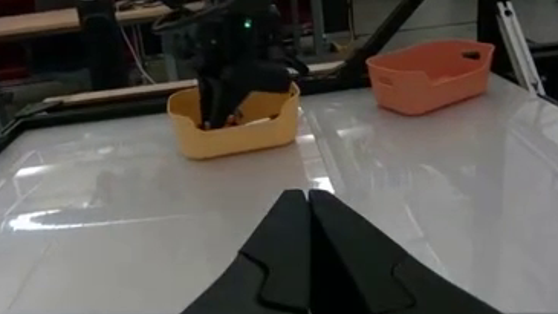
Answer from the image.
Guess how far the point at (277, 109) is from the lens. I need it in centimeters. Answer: 63.8 cm, roughly.
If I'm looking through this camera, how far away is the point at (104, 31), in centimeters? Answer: It's roughly 168.1 cm from the lens.
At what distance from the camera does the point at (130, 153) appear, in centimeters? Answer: 61.2 cm from the camera.
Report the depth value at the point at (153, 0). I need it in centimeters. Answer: I'd estimate 318.8 cm.
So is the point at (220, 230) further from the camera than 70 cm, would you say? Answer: No
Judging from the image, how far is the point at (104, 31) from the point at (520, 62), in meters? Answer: Approximately 1.406 m.
